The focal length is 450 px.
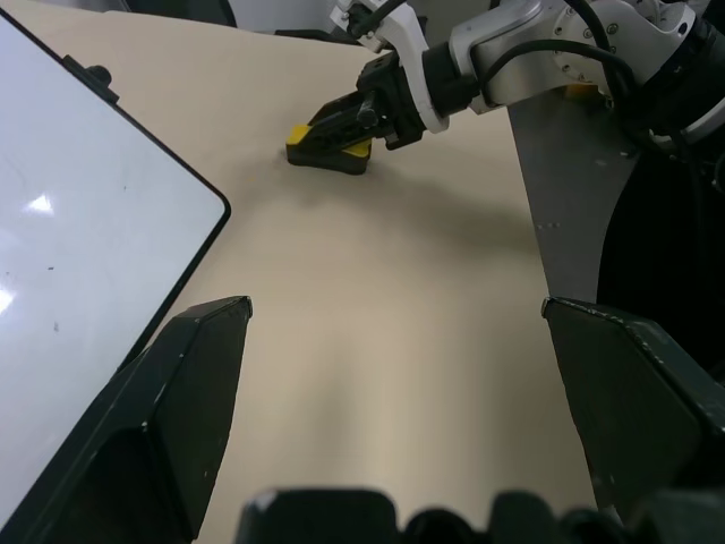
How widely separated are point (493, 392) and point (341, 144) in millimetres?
224

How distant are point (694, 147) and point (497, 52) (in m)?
0.13

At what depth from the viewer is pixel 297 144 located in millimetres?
374

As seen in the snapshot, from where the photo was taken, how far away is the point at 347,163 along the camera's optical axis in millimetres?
376

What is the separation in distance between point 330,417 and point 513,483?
3.63 inches

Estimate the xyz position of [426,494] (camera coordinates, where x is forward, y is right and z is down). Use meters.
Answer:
(0.200, 0.029, 0.100)

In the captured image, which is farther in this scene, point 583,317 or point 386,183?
point 386,183

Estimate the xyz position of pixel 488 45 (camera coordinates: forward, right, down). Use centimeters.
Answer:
(27.7, 7.9, -14.4)

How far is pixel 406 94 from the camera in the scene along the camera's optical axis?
1.006ft

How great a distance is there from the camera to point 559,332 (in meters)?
0.10

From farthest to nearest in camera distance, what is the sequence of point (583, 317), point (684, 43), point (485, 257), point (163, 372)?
point (485, 257), point (684, 43), point (583, 317), point (163, 372)

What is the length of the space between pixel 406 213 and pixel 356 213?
40mm

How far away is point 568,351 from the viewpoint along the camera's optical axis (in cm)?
9.2

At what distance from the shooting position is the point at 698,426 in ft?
0.19

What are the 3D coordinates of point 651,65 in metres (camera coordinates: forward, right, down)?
(0.250, 0.164, -0.119)

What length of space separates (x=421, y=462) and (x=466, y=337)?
0.09m

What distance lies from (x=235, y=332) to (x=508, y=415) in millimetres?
185

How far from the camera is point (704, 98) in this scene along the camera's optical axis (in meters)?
0.25

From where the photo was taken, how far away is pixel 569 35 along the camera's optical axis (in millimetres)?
255

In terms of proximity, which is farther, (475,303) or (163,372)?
(475,303)

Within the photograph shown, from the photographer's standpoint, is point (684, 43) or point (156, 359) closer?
point (156, 359)

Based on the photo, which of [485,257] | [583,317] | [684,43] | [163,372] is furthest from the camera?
[485,257]

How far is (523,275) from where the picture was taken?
0.32m
